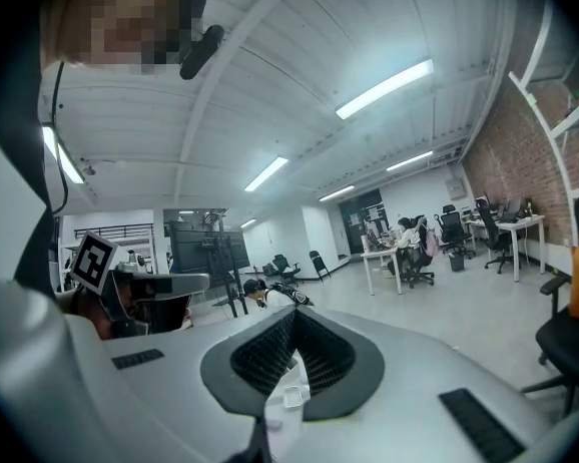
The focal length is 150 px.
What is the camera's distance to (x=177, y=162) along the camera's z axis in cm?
192.5

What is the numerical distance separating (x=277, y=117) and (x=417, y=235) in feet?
9.019

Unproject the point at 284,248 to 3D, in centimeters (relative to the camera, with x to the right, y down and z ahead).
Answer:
(-15.7, 56.8, 519.1)

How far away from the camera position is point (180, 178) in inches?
92.66

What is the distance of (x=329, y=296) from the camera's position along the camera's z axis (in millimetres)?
2892

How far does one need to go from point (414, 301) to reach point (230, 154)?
3.665 meters

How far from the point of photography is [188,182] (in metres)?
2.831

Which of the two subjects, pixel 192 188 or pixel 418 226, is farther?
pixel 192 188

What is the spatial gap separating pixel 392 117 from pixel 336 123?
1.038 metres

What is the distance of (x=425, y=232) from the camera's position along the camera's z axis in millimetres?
1944

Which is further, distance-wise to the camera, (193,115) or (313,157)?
(313,157)

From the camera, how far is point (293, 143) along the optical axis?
2.427m

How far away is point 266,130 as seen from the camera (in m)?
2.020

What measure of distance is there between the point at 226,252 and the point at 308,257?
2.964 metres

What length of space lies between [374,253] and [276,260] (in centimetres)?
325.9

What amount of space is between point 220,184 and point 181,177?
102.6cm

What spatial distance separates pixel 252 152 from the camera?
2.467 m

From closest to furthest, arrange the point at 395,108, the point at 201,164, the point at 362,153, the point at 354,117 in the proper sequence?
the point at 395,108 < the point at 354,117 < the point at 201,164 < the point at 362,153

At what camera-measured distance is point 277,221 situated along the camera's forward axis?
5.296 m

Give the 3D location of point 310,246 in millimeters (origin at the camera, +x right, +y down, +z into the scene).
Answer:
(617, 437, 4507)

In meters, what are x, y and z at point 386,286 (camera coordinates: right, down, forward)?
(1.855, 1.055, 2.504)

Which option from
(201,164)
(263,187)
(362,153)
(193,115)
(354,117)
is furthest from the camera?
(263,187)

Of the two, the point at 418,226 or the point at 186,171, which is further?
the point at 186,171
